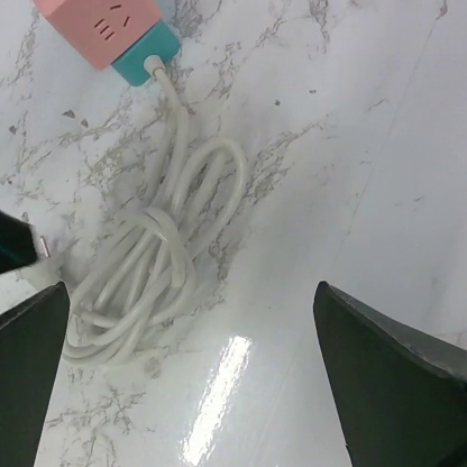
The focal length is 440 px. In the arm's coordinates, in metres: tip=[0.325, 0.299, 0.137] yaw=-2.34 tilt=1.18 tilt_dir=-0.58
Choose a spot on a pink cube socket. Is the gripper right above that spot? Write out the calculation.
Pink cube socket: at (101, 7)
Where the gripper would land: (277, 321)
Error right in the image ≈ -0.078 m
Error up in the image ≈ 0.187 m
Image right, in the arm's axes = (cos(yaw), sin(yaw)) = (cos(-2.34), sin(-2.34)) = (-0.696, -0.718)
Image up, in the arm's axes = (-sin(yaw), cos(yaw)) = (0.718, -0.696)
Move = error right * image right + error up * image up = -0.078 * (-0.696, -0.718) + 0.187 * (0.718, -0.696) = (0.189, -0.074) m
Goal = tip + move = (0.325, 0.299) + (0.189, -0.074) = (0.514, 0.225) m
Length of the move = sqrt(0.189^2 + (-0.074)^2) = 0.203 m
Lined up (within 0.02 m)? 0.203 >= 0.02, so no
